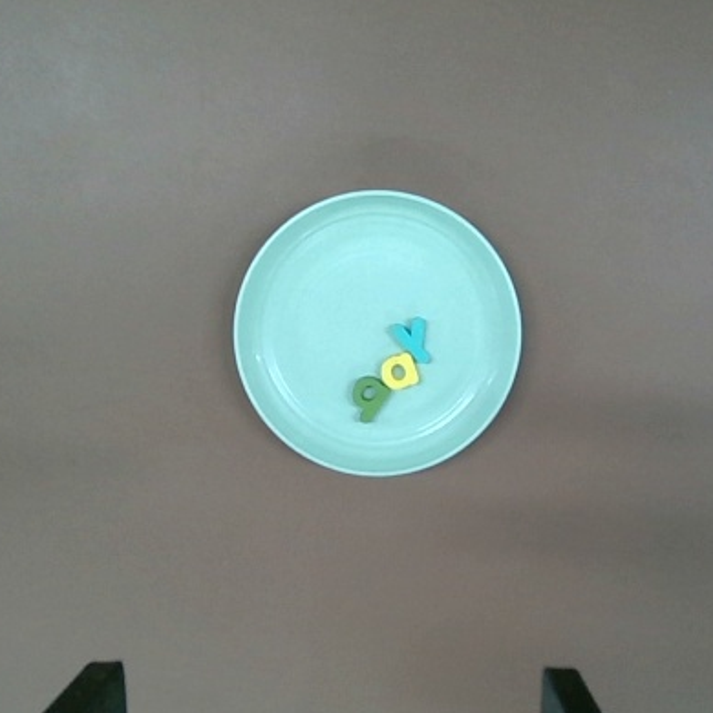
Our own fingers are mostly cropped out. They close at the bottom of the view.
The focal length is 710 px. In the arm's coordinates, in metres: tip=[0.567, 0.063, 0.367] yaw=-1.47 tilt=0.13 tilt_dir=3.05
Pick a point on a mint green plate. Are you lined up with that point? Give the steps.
Mint green plate: pixel (368, 262)
Where the gripper would land: (378, 388)
Offset right in the picture ~ -0.005 m
Offset up in the picture ~ 0.090 m
Picture right, in the arm's axes = (cos(yaw), sin(yaw)) = (cos(-1.47), sin(-1.47)) = (0.101, -0.995)
Picture up, in the arm's axes = (-sin(yaw), cos(yaw)) = (0.995, 0.101)
Move = offset right * picture right + offset up * picture up = -0.005 * (0.101, -0.995) + 0.090 * (0.995, 0.101) = (0.089, 0.014) m
Target = tip + move = (0.567, 0.063) + (0.089, 0.014) = (0.656, 0.077) m
Distance to move = sqrt(0.089**2 + 0.014**2) = 0.090 m
Lined up (within 0.02 m)? 0.090 >= 0.02, so no
